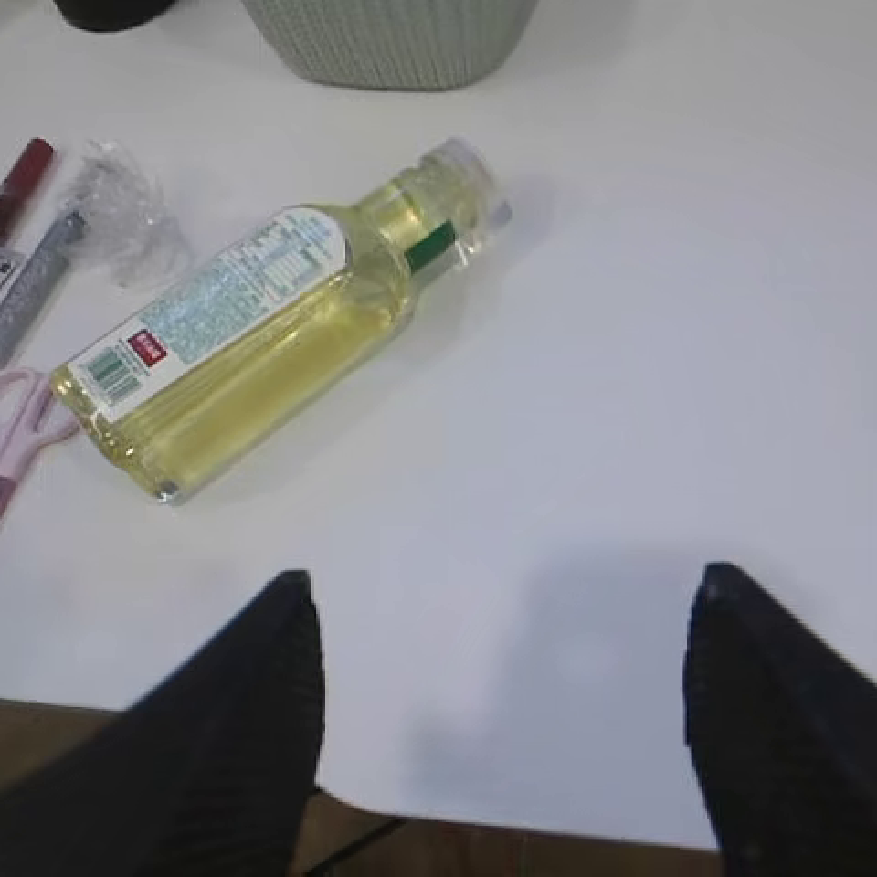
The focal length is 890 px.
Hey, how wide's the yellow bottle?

About 0.071 m.

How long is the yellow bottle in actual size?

About 0.199 m.

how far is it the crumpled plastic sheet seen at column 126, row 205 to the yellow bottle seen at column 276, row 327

About 0.149 m.

